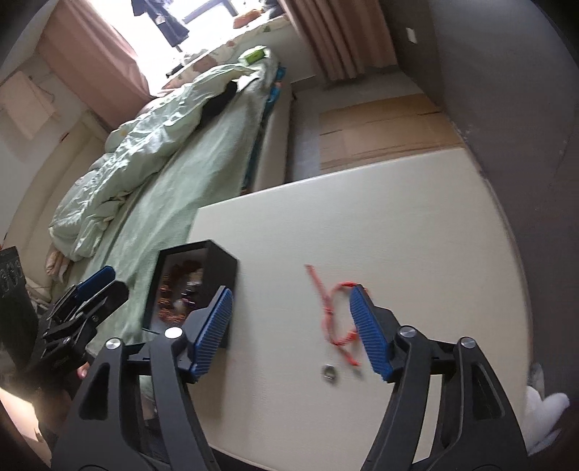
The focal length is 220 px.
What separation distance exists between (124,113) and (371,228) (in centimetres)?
233.3

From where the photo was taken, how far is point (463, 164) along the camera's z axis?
0.20 meters

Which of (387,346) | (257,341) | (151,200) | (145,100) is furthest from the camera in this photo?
(145,100)

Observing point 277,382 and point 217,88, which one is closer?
point 277,382

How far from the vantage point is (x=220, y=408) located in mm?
183

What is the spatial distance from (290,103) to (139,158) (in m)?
0.97

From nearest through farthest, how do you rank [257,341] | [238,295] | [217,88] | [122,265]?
1. [257,341]
2. [238,295]
3. [122,265]
4. [217,88]

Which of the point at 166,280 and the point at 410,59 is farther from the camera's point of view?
the point at 410,59

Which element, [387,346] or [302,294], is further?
[302,294]

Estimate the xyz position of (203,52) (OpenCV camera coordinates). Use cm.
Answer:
(-75.4, -157.5, 136.2)

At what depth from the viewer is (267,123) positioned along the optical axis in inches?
32.92

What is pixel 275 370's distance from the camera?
19.1 centimetres

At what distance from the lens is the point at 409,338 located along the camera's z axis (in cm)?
6.7

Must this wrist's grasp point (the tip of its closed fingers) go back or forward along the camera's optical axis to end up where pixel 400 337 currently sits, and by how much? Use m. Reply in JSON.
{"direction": "back", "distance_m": 0.061}

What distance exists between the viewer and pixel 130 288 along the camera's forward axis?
37.5 cm

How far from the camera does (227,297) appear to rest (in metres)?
0.11

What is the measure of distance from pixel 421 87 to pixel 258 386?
1.52 m

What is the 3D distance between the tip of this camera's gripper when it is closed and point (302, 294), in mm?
101

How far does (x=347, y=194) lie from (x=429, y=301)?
159mm

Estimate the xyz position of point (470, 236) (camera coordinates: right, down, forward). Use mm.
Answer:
(181, 4, 169)

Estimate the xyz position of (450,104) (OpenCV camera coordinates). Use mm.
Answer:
(735, -586, 692)

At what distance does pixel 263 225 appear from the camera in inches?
11.72

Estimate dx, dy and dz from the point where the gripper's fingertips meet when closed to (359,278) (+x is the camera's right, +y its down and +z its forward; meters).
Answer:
(0.067, 0.009, 0.078)

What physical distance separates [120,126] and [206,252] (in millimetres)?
1544

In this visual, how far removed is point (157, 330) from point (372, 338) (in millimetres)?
267

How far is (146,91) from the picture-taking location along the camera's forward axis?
4.140 ft

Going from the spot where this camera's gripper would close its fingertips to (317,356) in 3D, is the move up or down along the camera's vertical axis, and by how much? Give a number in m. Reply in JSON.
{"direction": "down", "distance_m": 0.080}
